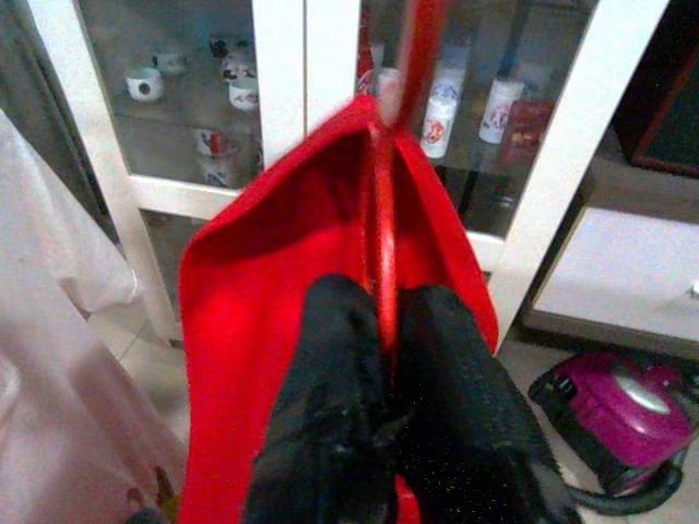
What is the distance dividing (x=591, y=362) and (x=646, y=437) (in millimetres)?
144

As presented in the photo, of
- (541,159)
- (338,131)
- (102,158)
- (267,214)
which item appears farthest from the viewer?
(102,158)

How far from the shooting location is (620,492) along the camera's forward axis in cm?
80.2

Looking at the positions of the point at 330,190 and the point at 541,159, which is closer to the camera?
the point at 330,190

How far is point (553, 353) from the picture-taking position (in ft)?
3.289

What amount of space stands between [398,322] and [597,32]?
1.539ft

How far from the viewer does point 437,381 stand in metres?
0.065

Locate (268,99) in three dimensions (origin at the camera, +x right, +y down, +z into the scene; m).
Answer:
(-0.101, -0.201, 0.554)

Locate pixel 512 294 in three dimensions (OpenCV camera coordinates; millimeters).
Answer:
(245, 52, 652)

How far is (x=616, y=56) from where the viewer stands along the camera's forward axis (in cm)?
42.6

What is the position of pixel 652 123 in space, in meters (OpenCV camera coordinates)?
(0.350, -0.156, 0.501)

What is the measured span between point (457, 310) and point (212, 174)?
659mm

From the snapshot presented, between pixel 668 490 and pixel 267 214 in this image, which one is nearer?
pixel 267 214

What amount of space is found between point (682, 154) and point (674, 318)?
0.256 m

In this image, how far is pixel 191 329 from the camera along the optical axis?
140 millimetres

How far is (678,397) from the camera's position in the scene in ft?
2.530

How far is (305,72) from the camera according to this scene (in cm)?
51.8

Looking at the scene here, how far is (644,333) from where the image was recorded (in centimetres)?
66.7

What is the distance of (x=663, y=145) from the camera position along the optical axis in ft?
1.673

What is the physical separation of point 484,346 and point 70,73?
0.725m

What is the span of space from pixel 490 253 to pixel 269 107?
0.355m

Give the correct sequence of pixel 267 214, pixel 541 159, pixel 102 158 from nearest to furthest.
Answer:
1. pixel 267 214
2. pixel 541 159
3. pixel 102 158
